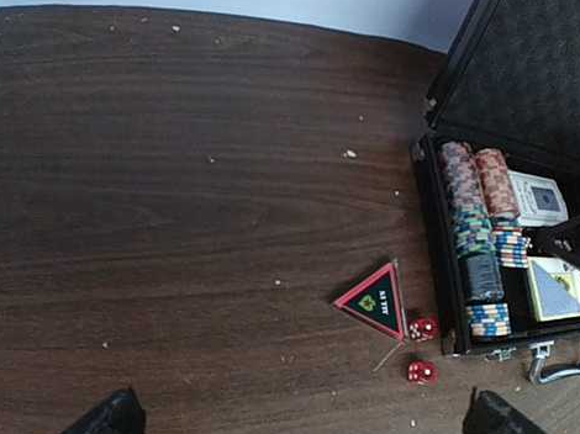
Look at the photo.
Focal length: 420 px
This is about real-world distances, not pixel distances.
As the crow flies, the point at 406,319 to the point at 309,189 is 13.3 cm.
As for the point at 379,429 and the point at 309,189, the farther away is the point at 309,189.
The camera sees the point at 231,321 at a depth of 28.0 cm.
The depth at the point at 406,319 is 31.6 cm.
Along the camera's viewing axis, the point at 400,89 is 43.5 cm out.
The point at 405,112 appears at a camera distance of 42.1 cm.
The distance from the camera to the point at 153,181 is 30.4 cm.
